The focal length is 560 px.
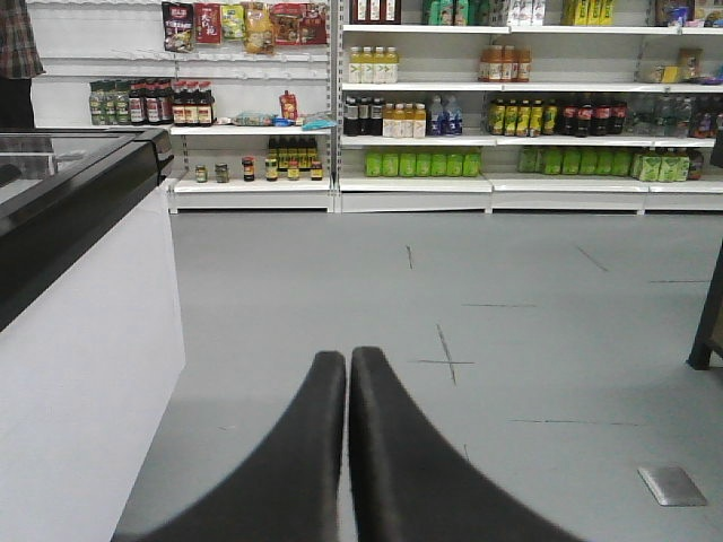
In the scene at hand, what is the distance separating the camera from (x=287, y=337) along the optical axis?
1.957 m

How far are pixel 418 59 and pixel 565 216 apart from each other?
1270mm

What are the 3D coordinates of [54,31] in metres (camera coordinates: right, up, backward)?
(-1.681, 1.243, -3.221)

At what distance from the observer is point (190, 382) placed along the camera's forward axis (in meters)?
1.703

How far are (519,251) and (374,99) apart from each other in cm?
121.9

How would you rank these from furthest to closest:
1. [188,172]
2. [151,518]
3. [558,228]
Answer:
[188,172] > [558,228] > [151,518]

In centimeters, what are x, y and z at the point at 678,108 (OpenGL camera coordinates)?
(191.8, 80.9, -327.4)

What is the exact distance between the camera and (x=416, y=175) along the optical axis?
3.416 meters

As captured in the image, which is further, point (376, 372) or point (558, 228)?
point (558, 228)

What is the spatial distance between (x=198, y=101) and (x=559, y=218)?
2.149m

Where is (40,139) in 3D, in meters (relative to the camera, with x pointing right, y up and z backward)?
(-0.506, 0.178, -0.924)

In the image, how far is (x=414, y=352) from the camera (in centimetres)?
187.3

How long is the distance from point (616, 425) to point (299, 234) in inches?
70.24

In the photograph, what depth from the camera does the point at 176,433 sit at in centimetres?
149.8

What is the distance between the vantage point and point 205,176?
3298 mm

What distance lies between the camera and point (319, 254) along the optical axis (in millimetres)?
2660

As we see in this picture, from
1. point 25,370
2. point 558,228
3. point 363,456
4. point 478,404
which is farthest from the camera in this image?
point 558,228

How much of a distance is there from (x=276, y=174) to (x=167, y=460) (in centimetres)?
212.3

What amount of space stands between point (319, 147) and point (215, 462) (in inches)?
95.02

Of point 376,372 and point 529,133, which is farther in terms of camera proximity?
point 529,133

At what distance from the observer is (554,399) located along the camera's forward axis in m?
1.653

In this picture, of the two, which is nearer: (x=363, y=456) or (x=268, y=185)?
(x=363, y=456)

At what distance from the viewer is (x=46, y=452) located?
0.615m
